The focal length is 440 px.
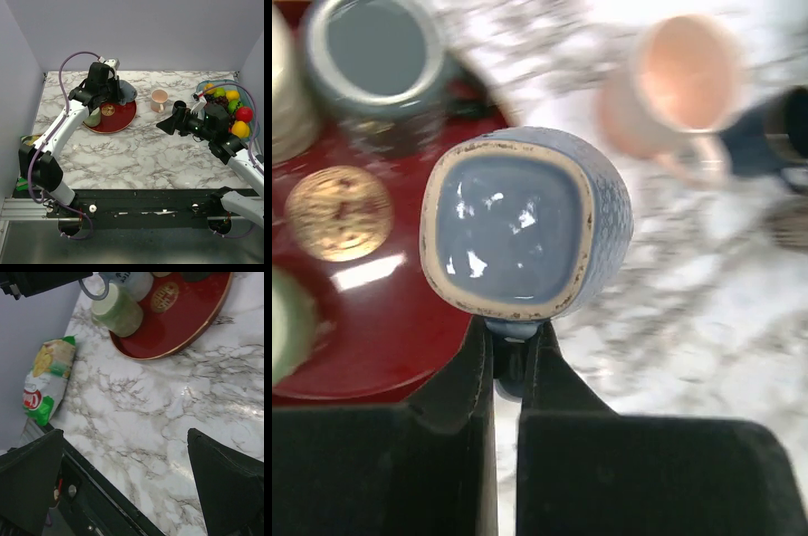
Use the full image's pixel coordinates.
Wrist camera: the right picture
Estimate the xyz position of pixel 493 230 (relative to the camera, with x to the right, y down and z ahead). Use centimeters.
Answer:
(-1.1, -0.9, 10.8)

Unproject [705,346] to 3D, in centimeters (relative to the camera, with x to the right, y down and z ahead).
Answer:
(15.7, 7.5, 41.7)

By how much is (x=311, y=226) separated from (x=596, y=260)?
282mm

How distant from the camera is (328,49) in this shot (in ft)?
0.809

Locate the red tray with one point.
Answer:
[388, 335]

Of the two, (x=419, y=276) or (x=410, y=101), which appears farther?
(x=419, y=276)

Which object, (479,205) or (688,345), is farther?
(688,345)

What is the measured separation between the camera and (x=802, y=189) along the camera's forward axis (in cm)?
41.3

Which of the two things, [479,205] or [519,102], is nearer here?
[479,205]

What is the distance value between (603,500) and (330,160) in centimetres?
35.1

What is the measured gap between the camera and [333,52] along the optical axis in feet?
0.811

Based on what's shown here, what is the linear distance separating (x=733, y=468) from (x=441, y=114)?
316 millimetres

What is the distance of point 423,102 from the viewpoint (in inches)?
10.39

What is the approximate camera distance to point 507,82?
36.7cm

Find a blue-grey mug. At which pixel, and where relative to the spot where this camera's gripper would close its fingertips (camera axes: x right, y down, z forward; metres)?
(522,219), offset (0.003, -0.032, -0.043)

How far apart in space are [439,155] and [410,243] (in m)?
0.073

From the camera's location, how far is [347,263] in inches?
12.97

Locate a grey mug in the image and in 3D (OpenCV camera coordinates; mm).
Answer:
(376, 49), at (-96, -128, 254)

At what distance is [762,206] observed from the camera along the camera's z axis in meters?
0.435

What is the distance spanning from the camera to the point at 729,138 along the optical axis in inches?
15.46
